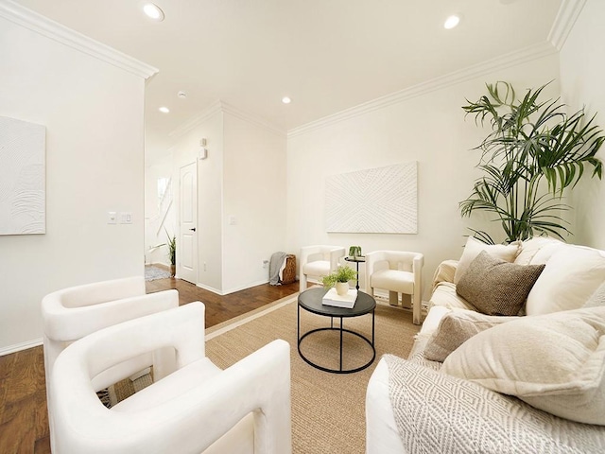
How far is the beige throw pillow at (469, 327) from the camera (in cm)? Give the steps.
Edge pixels: (436, 362), (516, 316)
Actual size ≈ 33.6 cm
Size in pixels = sqrt((516 - 436)^2 + (362 - 316)^2) = 92 px
Focal length ≈ 230 px
Depth = focal length * actual size / size in pixels = 230 * 33.6 / 92 = 84.0 cm
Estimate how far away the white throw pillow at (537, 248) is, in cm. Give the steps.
Edge pixels: (520, 247), (564, 243)
Actual size ≈ 27.9 cm
Size in pixels = sqrt((564 - 520)^2 + (247 - 243)^2) = 44 px
Depth = focal length * actual size / size in pixels = 230 * 27.9 / 44 = 145.8 cm
